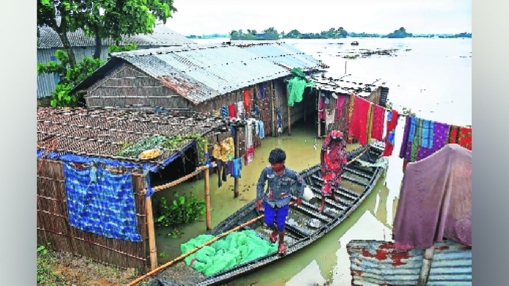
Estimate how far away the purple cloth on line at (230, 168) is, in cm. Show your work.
Edge pixels: (231, 159), (231, 176)
Actual size ≈ 35.8 cm
Size in the image = 176 − 159 = 17 px
Focal length ≈ 370 px
Depth = focal length × actual size / size in the image = 370 × 35.8 / 17 = 779.2 cm
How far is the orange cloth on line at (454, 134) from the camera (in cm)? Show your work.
Edge pixels: (454, 125), (452, 143)
Actual size ≈ 32.7 cm
Size in the image = √((454 − 452)² + (143 − 125)²) = 18 px
Depth = focal length × actual size / size in the image = 370 × 32.7 / 18 = 672.2 cm
